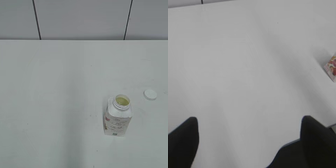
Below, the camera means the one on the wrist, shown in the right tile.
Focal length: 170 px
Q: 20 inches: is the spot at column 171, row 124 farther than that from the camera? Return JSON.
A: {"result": false}
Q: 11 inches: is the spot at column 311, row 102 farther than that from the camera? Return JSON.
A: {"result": true}
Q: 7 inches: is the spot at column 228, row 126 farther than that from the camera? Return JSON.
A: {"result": true}
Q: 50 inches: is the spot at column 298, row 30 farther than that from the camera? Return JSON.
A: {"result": false}
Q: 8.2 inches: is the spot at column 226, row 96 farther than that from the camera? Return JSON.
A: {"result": true}
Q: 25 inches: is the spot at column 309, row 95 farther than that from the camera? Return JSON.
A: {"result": false}
